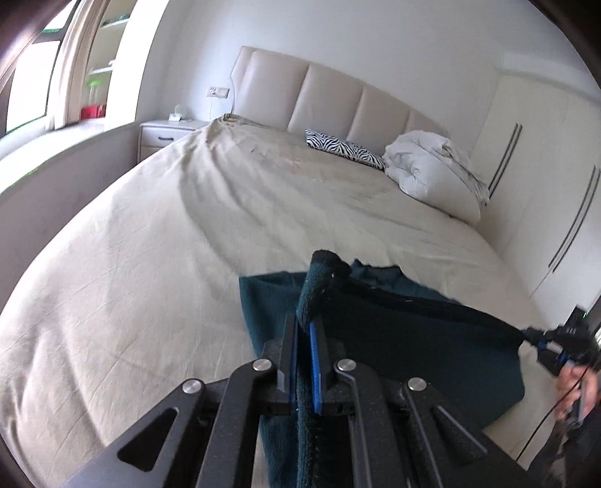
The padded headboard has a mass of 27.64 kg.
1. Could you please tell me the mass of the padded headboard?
The padded headboard has a mass of 27.64 kg.
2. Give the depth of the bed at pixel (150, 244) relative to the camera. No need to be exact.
11 inches
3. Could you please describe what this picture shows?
A gripper is holding part of a dark teal garment over a large bed with a pale sheet, while another hand-held gripper pulls at the garment from the right, in a bright bedroom.
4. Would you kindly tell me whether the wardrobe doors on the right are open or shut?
They are shut.
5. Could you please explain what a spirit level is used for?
A spirit level is used to check whether a surface is perfectly horizontal or vertical.
